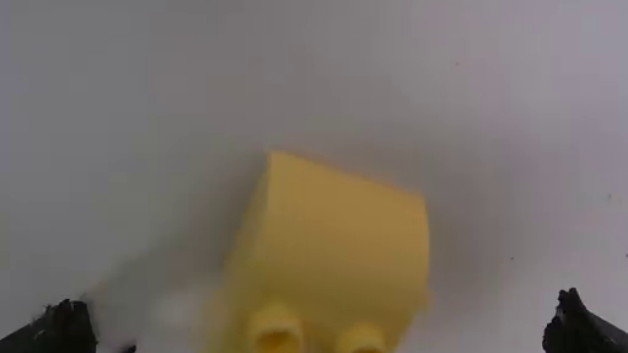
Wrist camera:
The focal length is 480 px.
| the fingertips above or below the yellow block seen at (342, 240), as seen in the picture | Below. |
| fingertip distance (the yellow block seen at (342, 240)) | 2.7 centimeters. |
